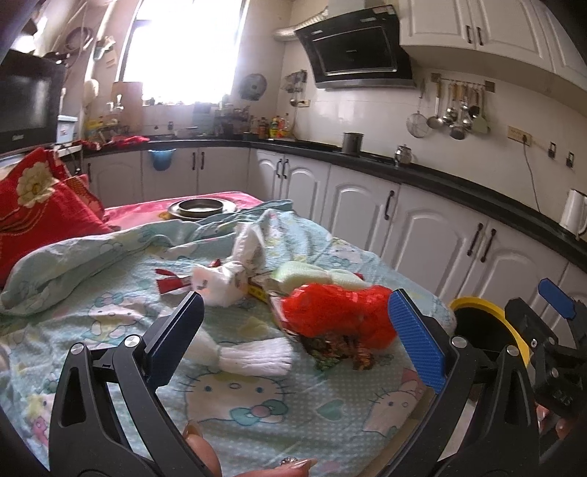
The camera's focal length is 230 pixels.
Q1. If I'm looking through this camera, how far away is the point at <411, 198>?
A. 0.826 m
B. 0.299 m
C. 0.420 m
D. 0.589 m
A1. A.

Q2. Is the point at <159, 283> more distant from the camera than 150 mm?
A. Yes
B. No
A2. A.

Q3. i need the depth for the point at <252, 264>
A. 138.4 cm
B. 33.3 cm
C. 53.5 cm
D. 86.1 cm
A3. B.

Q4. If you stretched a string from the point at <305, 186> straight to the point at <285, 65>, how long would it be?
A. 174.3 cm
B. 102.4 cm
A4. A.

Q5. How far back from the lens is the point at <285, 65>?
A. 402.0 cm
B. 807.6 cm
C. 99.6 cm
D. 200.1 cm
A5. D.

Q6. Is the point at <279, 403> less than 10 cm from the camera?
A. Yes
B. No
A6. B.

